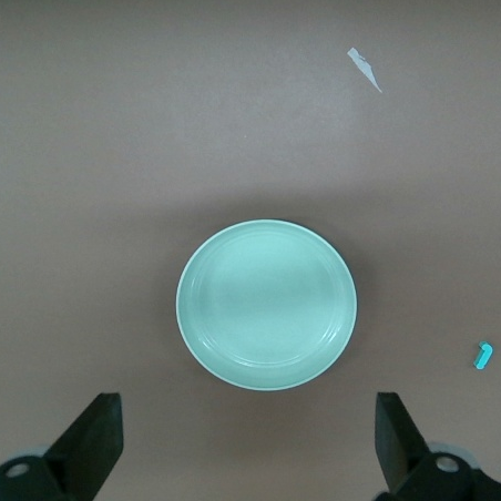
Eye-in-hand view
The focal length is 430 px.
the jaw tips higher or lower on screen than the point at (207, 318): Lower.
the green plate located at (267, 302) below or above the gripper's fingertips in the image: Above.
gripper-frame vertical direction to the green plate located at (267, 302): Down.
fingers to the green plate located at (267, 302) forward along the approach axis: 32.8 cm.
